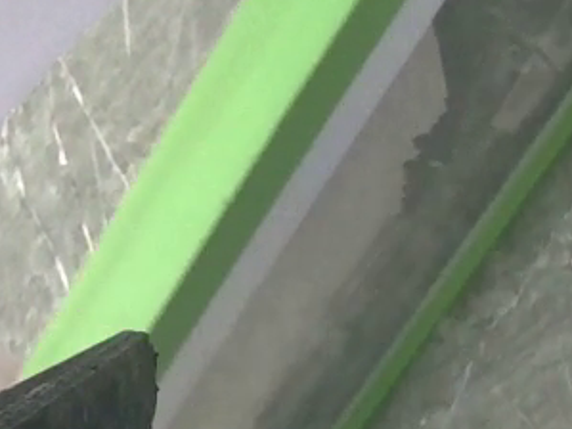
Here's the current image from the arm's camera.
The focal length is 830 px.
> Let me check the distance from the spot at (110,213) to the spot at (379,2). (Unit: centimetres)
54.6cm
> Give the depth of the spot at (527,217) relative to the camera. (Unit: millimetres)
460mm
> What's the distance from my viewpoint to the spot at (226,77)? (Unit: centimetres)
18.5cm
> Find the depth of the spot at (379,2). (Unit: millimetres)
180mm
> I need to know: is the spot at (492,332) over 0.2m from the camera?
yes
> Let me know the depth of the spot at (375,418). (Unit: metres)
0.501m
